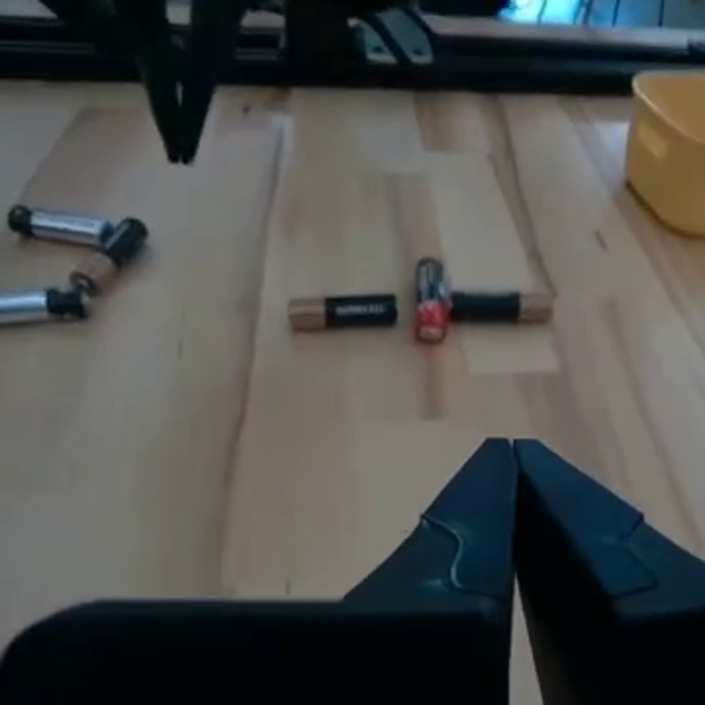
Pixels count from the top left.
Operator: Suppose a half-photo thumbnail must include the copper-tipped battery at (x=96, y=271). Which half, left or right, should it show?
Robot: left
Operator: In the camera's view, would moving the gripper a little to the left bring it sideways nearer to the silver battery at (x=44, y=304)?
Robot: yes
